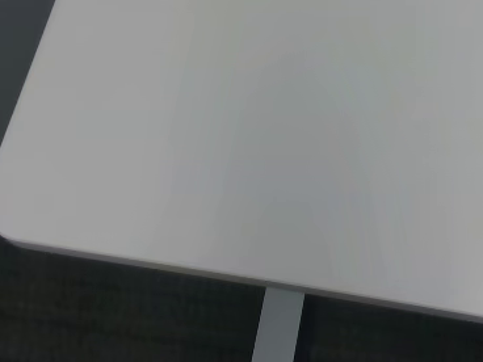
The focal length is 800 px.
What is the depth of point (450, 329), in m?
1.14
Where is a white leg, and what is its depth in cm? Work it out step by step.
Position in the image: (273, 352)
Endpoints: (255, 344), (294, 351)
Apparent span = √((294 − 255)² + (351 − 344)²) = 40 px
True span ≈ 5.5 cm
Distance = focal length × true span / apparent span = 800 × 5.5 / 40 = 110.0 cm
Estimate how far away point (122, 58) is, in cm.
54.7
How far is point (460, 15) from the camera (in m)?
0.56
